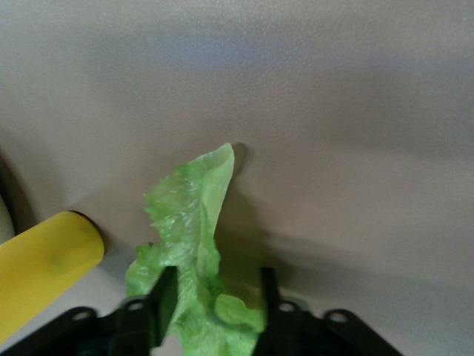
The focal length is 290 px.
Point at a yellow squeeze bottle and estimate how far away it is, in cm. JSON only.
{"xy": [47, 259], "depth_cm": 17.4}
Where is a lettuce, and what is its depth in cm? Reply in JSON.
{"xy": [212, 322], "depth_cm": 14.7}
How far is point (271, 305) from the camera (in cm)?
12.0
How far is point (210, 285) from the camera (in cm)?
14.1
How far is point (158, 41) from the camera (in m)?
0.125
